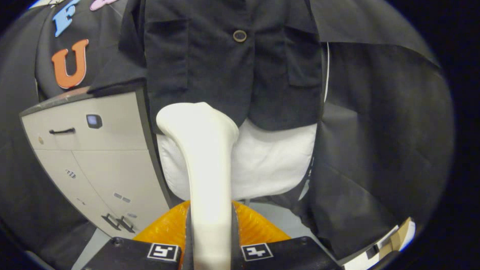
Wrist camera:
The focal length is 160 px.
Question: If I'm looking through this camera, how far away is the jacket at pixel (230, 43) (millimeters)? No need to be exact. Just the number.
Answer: 236

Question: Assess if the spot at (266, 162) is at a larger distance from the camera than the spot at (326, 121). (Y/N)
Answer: N

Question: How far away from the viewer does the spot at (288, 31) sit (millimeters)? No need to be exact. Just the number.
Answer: 253

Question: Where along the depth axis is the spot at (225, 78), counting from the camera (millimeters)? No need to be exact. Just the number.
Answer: 257

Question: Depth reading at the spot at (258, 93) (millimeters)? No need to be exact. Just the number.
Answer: 288

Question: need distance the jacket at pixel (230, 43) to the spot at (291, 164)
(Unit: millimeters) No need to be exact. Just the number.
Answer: 307

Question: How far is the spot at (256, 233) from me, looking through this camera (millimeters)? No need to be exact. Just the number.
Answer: 87

